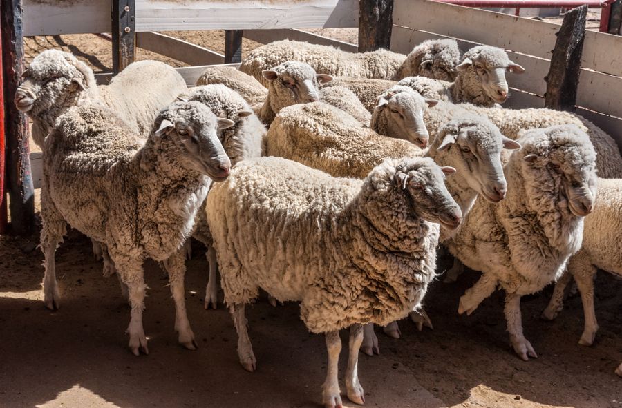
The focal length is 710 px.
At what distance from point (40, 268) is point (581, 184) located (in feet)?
15.0

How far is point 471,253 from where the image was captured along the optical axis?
554 cm

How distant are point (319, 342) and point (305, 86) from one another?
238cm

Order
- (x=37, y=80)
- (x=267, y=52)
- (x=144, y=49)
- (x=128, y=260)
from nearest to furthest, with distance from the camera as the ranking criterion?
(x=128, y=260) < (x=37, y=80) < (x=267, y=52) < (x=144, y=49)

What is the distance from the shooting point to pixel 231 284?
4.81 meters

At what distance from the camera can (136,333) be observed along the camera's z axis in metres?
4.95

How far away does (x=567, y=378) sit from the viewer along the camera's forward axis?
5.22 meters

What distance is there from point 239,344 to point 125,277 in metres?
0.91

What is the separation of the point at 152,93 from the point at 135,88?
6.2 inches

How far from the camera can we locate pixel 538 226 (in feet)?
17.3

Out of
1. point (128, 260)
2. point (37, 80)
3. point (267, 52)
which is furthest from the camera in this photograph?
point (267, 52)

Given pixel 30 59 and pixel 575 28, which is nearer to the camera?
pixel 575 28

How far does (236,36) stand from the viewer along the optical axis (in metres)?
9.32

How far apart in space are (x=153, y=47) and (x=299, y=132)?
5.39 meters

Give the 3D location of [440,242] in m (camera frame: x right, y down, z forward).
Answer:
(1.05, 0.31, 5.78)

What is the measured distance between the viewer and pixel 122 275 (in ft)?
16.2

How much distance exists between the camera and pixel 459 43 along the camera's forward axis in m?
7.96

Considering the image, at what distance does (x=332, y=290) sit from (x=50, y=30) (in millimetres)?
4178

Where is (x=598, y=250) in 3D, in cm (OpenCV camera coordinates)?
(224, 36, 555)

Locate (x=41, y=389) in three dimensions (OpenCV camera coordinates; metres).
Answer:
(-1.68, 1.15, 4.44)

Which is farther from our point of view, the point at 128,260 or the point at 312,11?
the point at 312,11

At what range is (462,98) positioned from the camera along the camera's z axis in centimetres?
722

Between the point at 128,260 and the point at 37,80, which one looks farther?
the point at 37,80
